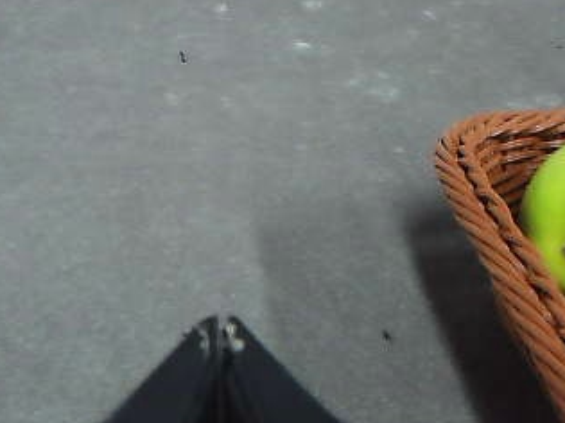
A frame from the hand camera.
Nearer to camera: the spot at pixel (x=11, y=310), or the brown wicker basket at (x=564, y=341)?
The brown wicker basket at (x=564, y=341)

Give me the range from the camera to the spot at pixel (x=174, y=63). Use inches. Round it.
Around 19 in

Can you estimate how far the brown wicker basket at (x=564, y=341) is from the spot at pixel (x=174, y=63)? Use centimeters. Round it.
Around 33 cm

